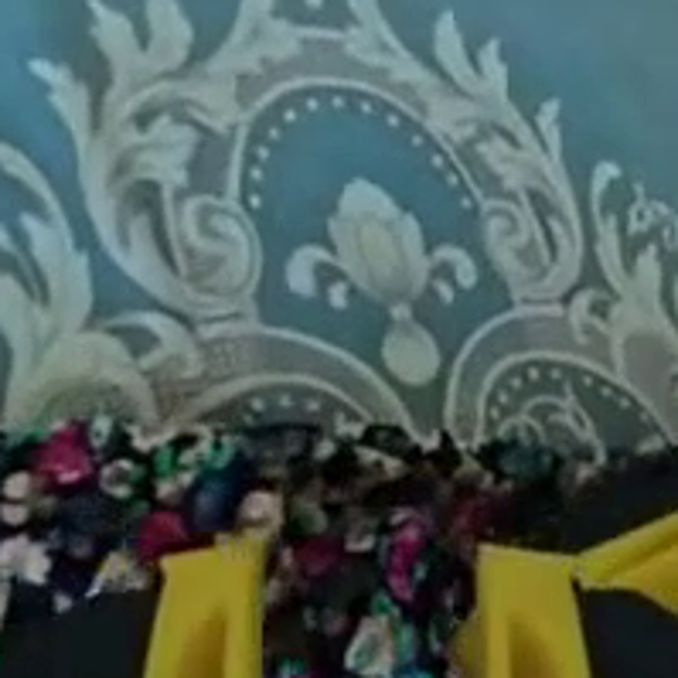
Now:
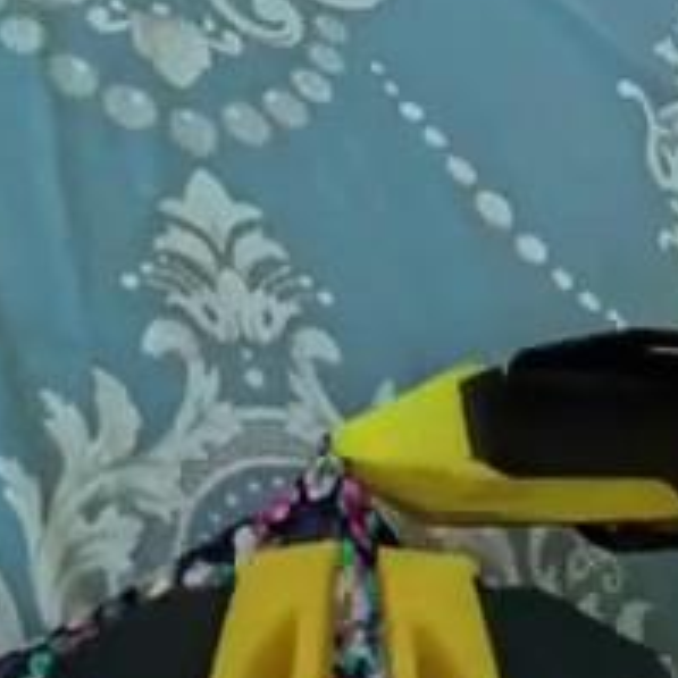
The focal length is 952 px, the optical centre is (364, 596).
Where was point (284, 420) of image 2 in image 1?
[343, 41]
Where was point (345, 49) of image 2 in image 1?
out of view
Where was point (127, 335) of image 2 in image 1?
out of view
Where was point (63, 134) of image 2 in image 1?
out of view
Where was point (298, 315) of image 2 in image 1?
out of view
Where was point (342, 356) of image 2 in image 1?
out of view
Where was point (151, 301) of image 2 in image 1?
out of view
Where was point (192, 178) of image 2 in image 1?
out of view
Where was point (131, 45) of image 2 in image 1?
out of view
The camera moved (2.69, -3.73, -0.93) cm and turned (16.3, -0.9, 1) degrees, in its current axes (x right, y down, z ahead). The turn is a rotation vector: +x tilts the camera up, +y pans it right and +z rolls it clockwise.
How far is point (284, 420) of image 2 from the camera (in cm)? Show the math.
Same point in image 1: (343, 41)
Lens distortion: too large to triangulate
Depth: about 37.1 cm
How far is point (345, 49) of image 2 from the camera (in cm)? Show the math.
Same point in image 1: out of view, so can't triangulate
Depth: about 45.1 cm
